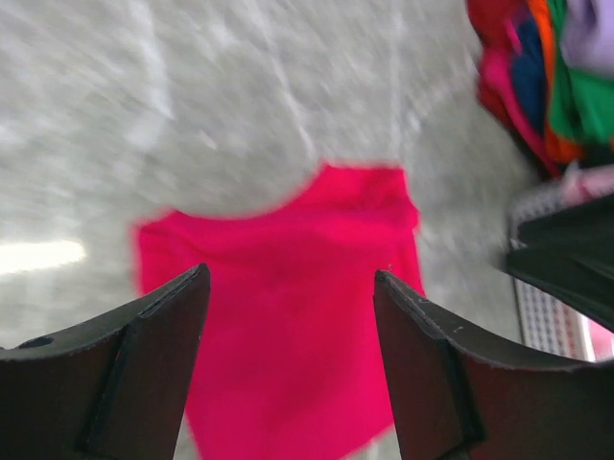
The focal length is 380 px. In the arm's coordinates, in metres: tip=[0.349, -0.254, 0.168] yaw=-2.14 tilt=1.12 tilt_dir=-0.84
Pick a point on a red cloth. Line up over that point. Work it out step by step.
Red cloth: pixel (289, 382)
Where the gripper would land: (197, 285)
Offset right in the image ≈ 0.074 m
Offset up in the image ≈ -0.074 m
Image right, in the arm's axes = (cos(yaw), sin(yaw)) = (cos(-2.14), sin(-2.14)) = (-0.539, -0.842)
Image up, in the arm's axes = (-sin(yaw), cos(yaw)) = (0.842, -0.539)
Move = offset right · image right + offset up · image up = 0.074 · (-0.539, -0.842) + (-0.074) · (0.842, -0.539) = (-0.102, -0.022) m
New position = tip + move = (0.349, -0.254) + (-0.102, -0.022) = (0.247, -0.276) m
Length of the move = √((-0.102)² + (-0.022)²) = 0.104 m
Lined up before moving (within 0.02 m)? 0.104 ≥ 0.02, so no
